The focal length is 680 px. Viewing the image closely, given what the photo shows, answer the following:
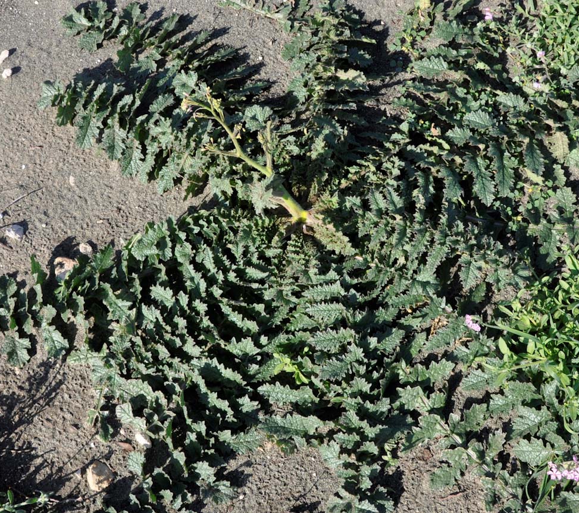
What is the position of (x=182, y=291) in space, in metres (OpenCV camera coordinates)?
(-0.50, 0.17, 3.23)

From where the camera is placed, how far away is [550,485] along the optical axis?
2.77 metres

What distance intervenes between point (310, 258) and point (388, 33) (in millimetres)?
1612

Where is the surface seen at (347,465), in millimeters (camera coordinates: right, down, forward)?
(247, 897, 2900)

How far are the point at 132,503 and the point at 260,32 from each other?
2.71 meters

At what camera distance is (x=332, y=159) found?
347 centimetres

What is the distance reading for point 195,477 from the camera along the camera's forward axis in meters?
2.95

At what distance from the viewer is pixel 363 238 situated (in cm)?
331

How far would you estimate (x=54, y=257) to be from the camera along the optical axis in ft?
11.5

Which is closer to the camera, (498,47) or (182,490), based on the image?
(182,490)

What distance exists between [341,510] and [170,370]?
97 cm

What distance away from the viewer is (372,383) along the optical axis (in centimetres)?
302

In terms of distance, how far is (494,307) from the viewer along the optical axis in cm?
318

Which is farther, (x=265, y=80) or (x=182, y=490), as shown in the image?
(x=265, y=80)

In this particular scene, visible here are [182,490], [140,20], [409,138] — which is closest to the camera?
[182,490]

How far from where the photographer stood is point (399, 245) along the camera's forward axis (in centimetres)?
312

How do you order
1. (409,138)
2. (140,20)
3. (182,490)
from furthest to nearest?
(140,20)
(409,138)
(182,490)

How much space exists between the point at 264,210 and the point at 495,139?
1.23 meters

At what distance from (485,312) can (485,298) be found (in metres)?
0.07

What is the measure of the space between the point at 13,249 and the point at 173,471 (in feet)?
4.79

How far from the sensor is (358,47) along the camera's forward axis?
3.96 meters

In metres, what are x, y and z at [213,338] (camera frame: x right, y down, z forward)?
(-0.34, 0.38, 3.11)

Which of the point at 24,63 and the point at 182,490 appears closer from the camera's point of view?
the point at 182,490
